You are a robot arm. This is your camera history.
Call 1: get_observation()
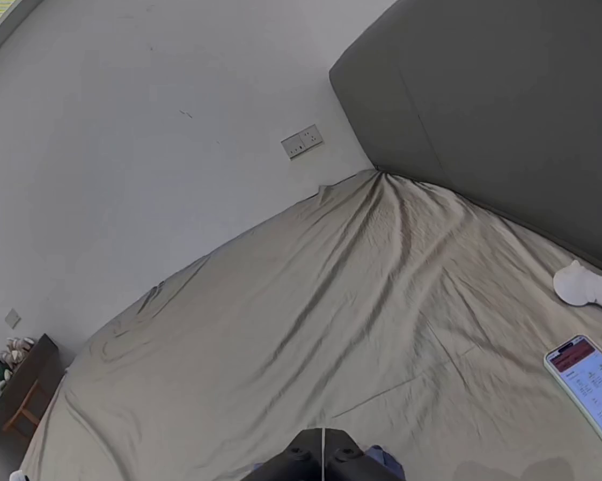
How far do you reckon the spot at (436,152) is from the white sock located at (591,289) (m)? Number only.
0.519
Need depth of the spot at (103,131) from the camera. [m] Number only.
1.278
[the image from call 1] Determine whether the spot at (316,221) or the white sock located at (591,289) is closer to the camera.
white sock located at (591,289)
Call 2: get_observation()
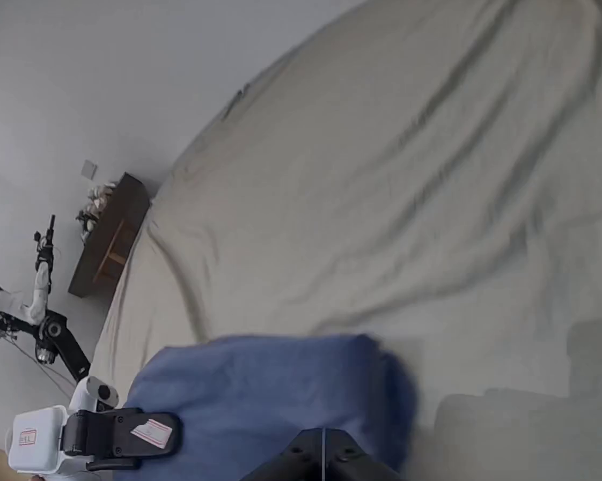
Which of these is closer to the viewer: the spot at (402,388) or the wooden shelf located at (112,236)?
spot at (402,388)
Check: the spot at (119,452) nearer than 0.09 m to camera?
No.
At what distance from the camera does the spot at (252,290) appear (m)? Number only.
0.381
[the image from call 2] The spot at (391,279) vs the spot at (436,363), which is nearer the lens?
spot at (436,363)
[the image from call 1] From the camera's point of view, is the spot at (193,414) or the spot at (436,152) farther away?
spot at (436,152)
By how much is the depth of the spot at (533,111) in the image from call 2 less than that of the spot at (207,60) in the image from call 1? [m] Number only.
1.030
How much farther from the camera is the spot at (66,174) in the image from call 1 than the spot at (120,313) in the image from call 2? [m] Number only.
0.377
